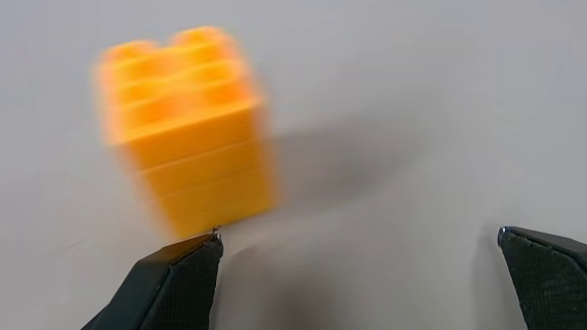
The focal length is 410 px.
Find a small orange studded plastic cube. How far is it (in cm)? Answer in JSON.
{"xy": [186, 128], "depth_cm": 8.5}
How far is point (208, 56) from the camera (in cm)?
9.4
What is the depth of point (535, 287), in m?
0.085
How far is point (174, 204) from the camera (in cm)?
9.9
